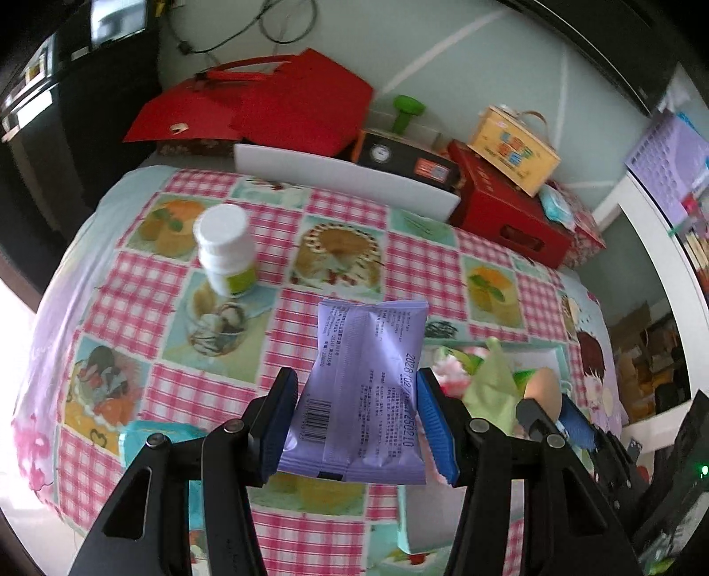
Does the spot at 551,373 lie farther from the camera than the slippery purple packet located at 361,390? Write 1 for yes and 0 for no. 1
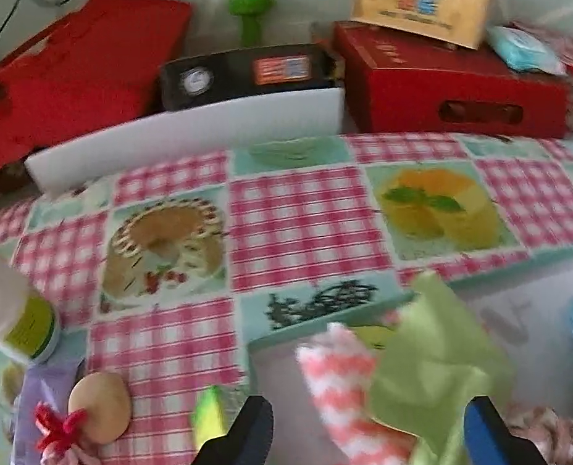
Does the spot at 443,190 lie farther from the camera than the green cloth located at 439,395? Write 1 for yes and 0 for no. 1
